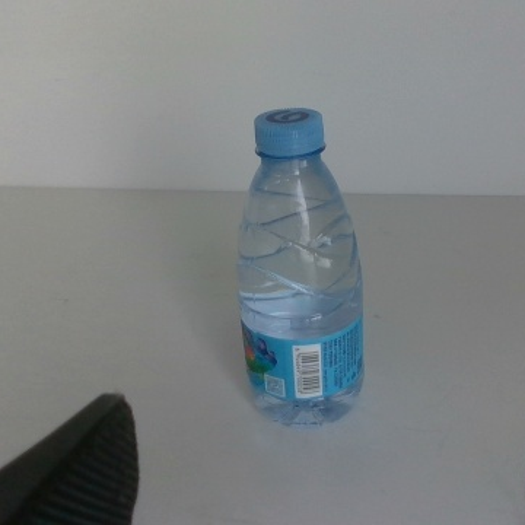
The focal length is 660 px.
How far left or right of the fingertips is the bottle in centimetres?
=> Best guess: 0.7cm to the left.
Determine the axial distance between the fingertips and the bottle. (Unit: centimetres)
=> About 19.5cm, forward only.
